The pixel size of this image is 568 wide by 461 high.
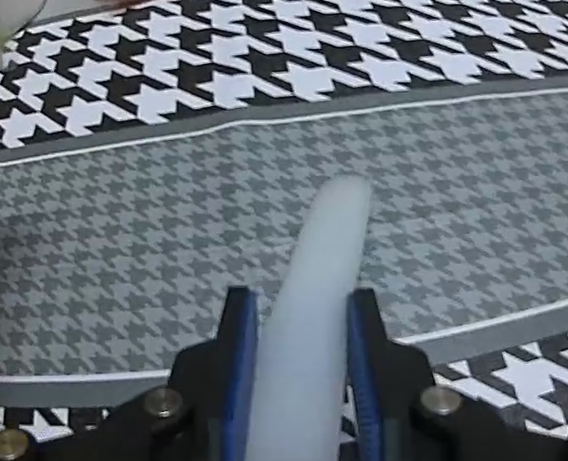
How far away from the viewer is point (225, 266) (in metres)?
0.175

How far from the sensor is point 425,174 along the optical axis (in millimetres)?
192

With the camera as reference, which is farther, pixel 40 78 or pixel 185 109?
pixel 40 78

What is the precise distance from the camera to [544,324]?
150 mm

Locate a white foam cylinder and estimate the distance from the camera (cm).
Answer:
[316,313], 12.2 cm

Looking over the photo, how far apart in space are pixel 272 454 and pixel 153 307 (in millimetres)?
79

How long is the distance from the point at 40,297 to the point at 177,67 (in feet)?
0.437

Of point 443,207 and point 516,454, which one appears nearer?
point 516,454

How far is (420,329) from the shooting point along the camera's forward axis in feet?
0.508

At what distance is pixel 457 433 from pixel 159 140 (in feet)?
0.578

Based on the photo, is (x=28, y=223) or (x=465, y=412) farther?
(x=28, y=223)

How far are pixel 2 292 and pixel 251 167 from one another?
10.9 centimetres

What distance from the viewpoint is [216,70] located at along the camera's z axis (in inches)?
9.45

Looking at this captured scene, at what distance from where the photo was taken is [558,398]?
0.444 ft

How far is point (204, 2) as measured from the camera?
0.281m

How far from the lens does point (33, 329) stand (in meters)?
0.164

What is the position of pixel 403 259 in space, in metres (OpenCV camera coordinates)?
(0.040, 0.010, 0.171)

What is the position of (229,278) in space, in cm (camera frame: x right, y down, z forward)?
(-1.8, 1.6, 17.2)
